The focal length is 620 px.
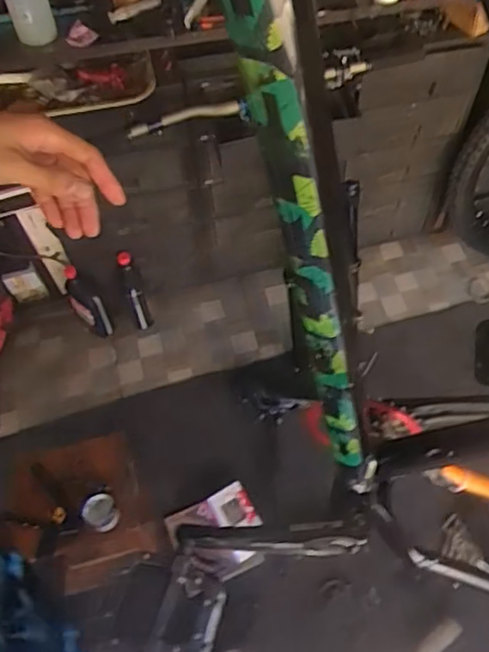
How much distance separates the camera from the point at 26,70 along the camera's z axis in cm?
114.6

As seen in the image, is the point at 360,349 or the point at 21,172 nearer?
the point at 21,172

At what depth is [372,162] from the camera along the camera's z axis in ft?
5.494

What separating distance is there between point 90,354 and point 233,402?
43.6 centimetres

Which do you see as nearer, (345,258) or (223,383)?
(345,258)

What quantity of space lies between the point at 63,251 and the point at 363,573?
1133 millimetres

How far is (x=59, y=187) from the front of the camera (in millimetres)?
515

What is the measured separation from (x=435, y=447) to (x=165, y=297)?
4.606ft

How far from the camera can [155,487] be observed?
165.7 cm

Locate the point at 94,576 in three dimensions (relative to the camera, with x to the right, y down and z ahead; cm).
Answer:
(-27.7, 46.3, 123.1)

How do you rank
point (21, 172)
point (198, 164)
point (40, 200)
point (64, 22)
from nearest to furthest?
point (21, 172)
point (40, 200)
point (64, 22)
point (198, 164)

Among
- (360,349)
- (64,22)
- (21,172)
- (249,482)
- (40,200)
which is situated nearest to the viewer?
(21,172)

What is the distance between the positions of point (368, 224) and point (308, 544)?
57.77 inches

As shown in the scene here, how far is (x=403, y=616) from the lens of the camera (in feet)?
4.859

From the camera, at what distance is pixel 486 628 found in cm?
142.5

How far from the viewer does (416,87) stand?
4.757ft

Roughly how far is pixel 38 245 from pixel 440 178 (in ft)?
3.804

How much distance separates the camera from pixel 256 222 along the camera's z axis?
1.743m

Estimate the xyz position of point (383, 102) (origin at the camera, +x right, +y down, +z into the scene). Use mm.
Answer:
(350, -562, 1483)

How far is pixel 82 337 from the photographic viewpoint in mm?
1825

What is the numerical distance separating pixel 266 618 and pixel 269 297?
85.5 centimetres

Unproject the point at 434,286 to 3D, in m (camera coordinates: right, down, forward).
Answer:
(0.623, -0.131, 1.971)

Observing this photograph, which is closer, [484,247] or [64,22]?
[64,22]
